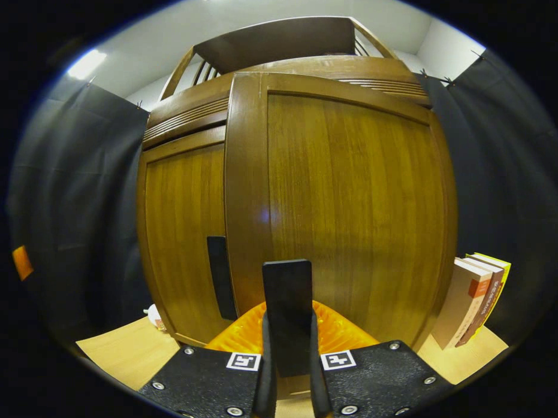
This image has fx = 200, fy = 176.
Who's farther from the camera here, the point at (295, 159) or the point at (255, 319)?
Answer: The point at (295, 159) is farther.
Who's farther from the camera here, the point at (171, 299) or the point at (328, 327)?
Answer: The point at (171, 299) is farther.
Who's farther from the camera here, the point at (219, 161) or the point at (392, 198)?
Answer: The point at (219, 161) is farther.
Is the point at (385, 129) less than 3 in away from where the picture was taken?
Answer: No.
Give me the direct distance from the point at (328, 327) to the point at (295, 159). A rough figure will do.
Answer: About 6 in apart.
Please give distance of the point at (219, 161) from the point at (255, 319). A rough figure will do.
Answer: About 10 in apart.
